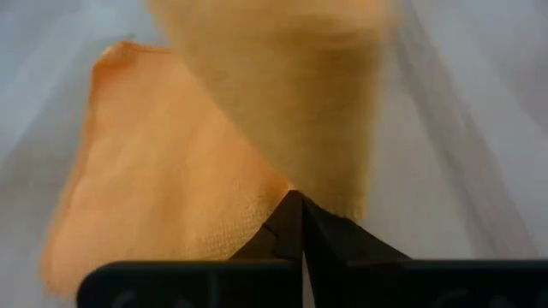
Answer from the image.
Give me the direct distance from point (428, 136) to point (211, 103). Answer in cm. My estimate is 12 cm.
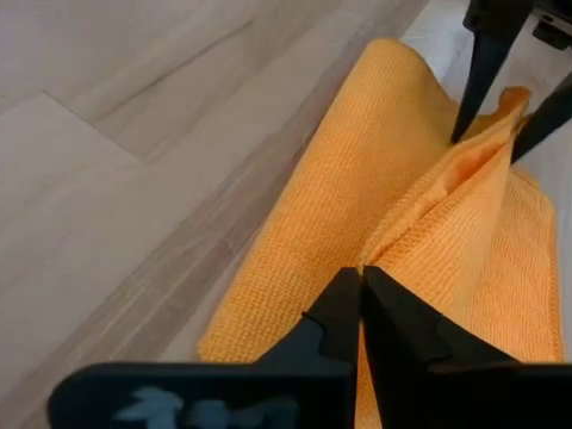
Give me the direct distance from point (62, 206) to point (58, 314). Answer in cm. My estimate is 4 cm.
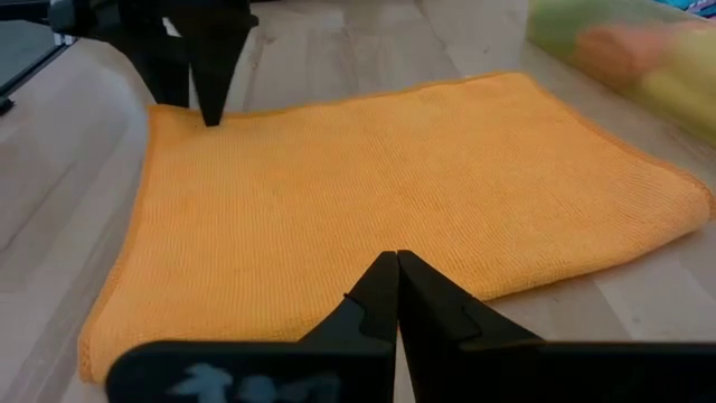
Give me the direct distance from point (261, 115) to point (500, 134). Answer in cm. My estimate is 18 cm.
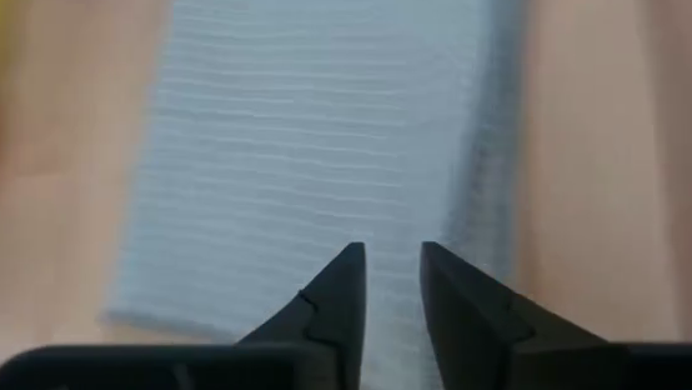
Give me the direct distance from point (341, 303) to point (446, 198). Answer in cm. My estimate is 10 cm.
